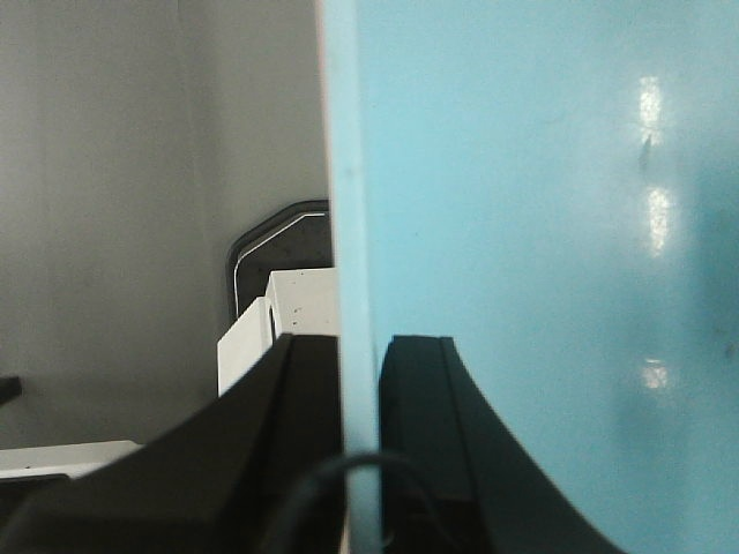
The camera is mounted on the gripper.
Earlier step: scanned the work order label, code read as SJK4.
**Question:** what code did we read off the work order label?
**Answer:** SJK4

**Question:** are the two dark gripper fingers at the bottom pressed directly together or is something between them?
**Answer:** panel edge between them

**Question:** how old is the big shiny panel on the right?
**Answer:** can't tell from the photo

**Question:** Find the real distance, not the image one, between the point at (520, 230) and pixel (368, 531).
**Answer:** Somewhere around 11.5 centimeters.

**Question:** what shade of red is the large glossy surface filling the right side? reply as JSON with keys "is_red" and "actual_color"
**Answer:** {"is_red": false, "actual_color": "light blue"}

